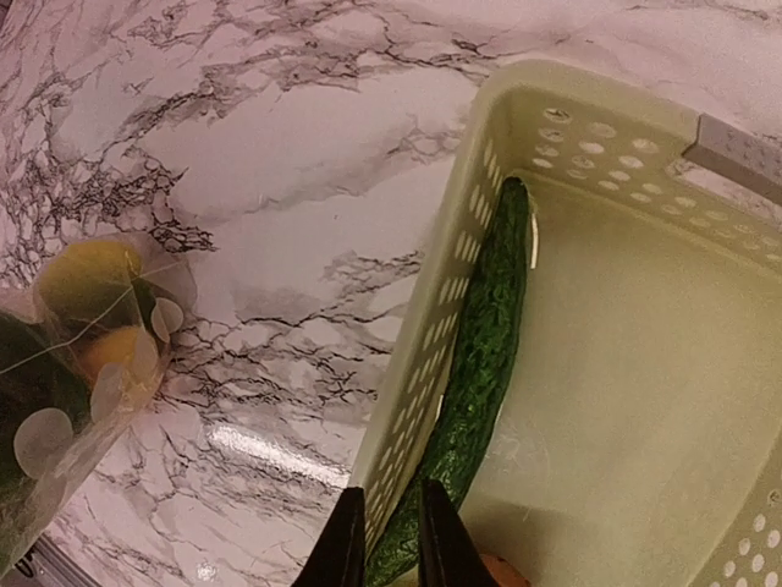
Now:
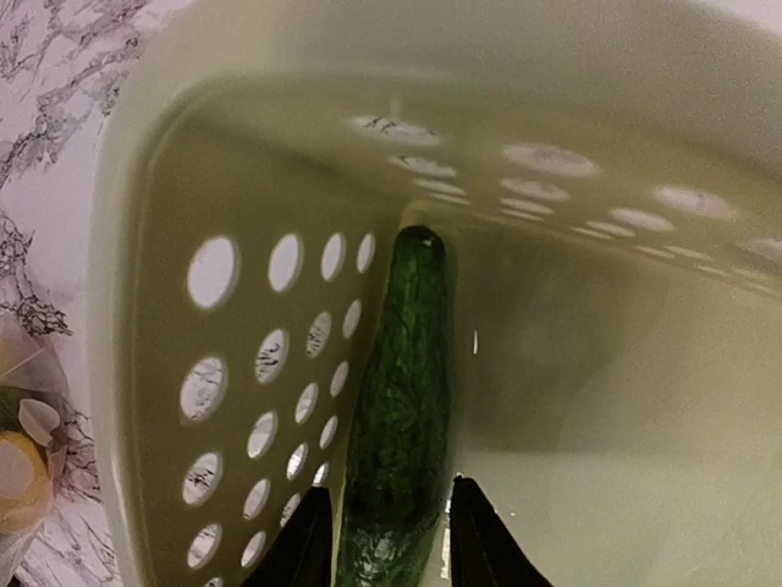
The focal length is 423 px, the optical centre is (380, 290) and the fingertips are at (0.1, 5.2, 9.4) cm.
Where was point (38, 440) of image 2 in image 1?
[161, 337]
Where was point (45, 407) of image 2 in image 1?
[175, 309]
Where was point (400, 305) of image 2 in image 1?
[506, 212]
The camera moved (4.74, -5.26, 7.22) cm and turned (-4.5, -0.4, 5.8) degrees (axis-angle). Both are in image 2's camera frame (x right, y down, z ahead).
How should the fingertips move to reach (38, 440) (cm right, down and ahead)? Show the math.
In image 1: (161, 337)
Lens distortion: too large to triangulate
Depth ≈ 15.4 cm
Right of the camera ≈ -17.2 cm
Down from the camera ≈ 7.6 cm
From the fingertips = (right, down, depth) − fingertips = (-17.2, 7.6, 15.4) − (0.1, 5.2, 9.4) = (-17.3, 2.4, 6.0) cm
Between the fingers? no
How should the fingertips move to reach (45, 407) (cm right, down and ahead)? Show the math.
In image 1: (175, 309)
Lens distortion: too large to triangulate
Depth ≈ 16.4 cm
Right of the camera ≈ -17.3 cm
Down from the camera ≈ 6.0 cm
From the fingertips = (right, down, depth) − fingertips = (-17.3, 6.0, 16.4) − (0.1, 5.2, 9.4) = (-17.4, 0.8, 7.0) cm
Between the fingers? no
